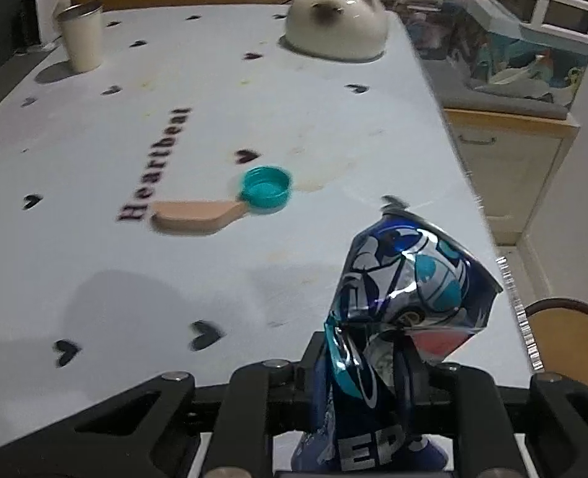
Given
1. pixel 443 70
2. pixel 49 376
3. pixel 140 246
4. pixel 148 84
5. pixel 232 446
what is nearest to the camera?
pixel 232 446

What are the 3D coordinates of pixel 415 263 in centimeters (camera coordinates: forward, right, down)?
(12.2, 3.3, 0.7)

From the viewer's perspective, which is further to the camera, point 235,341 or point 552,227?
point 552,227

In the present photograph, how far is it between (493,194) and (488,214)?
8.6cm

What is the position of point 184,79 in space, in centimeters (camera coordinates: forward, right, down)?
(65.7, -17.1, -23.7)

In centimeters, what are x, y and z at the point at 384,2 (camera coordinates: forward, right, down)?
(113.0, 22.8, -64.6)

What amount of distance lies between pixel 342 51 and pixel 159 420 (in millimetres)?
702

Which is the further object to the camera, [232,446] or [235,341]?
[235,341]

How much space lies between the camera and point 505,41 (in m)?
0.985

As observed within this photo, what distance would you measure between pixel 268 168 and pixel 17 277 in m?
0.275

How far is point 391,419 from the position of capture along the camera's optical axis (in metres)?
0.120

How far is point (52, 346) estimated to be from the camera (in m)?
0.331

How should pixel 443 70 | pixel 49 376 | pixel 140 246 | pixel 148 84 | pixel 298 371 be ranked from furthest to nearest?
1. pixel 443 70
2. pixel 148 84
3. pixel 140 246
4. pixel 49 376
5. pixel 298 371

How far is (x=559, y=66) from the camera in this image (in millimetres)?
1014

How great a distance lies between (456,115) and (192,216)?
888 mm

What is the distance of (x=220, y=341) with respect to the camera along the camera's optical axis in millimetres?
341

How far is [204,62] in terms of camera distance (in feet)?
2.295

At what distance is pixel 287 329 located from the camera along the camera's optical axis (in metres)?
0.349

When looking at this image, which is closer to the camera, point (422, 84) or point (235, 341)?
point (235, 341)

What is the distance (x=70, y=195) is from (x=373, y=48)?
1.669 ft

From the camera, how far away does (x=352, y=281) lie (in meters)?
0.129

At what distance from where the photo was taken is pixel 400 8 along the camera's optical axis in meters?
1.129

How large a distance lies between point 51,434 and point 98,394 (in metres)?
0.266
